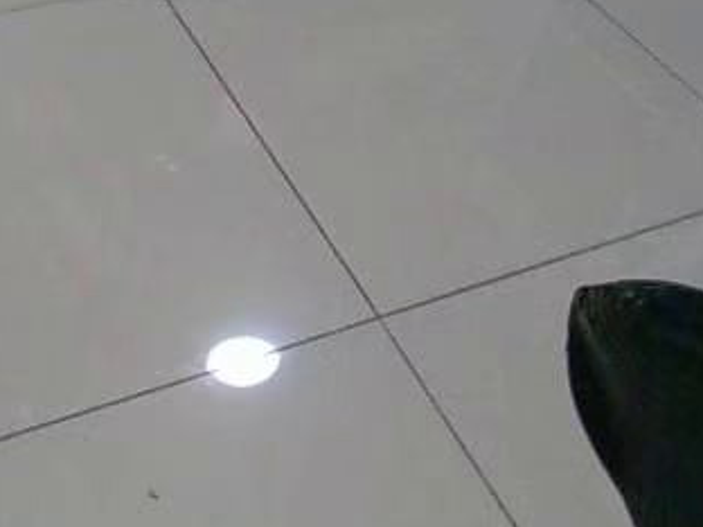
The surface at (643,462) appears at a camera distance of 9 cm.
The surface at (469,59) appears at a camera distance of 105 cm.
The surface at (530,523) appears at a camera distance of 72 cm.
